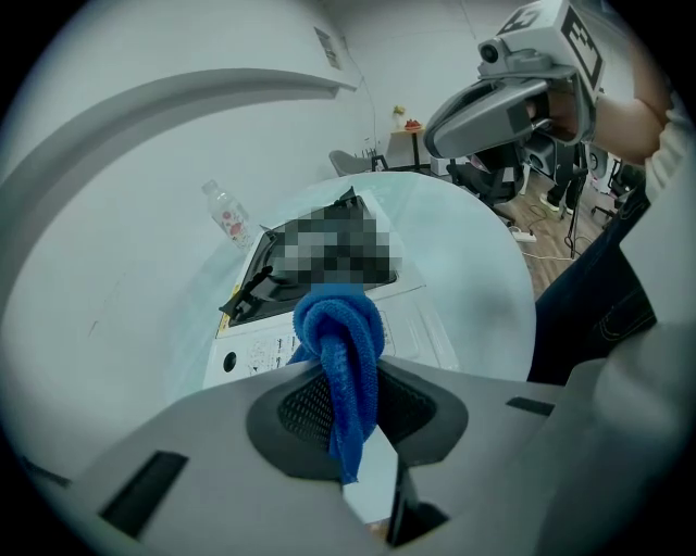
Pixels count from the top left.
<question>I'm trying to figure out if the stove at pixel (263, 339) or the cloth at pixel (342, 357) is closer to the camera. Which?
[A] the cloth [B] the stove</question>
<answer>[A] the cloth</answer>
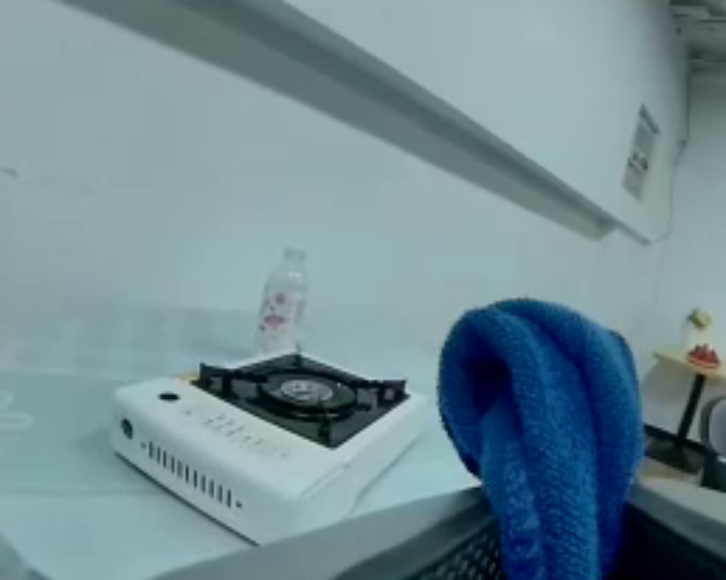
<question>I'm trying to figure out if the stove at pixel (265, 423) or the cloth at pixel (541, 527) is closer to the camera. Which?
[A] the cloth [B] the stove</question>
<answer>[A] the cloth</answer>
